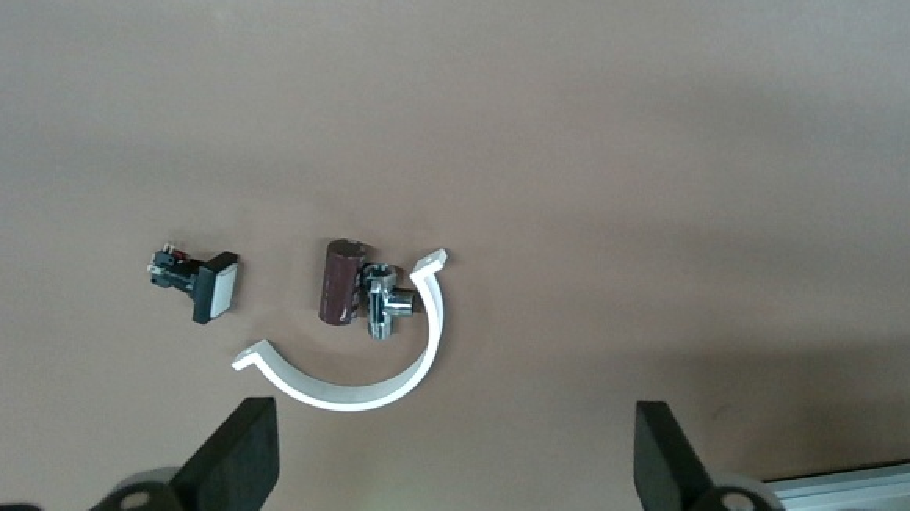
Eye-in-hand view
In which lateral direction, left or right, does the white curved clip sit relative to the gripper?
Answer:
Left
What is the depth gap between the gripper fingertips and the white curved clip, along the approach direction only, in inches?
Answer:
12.9 inches
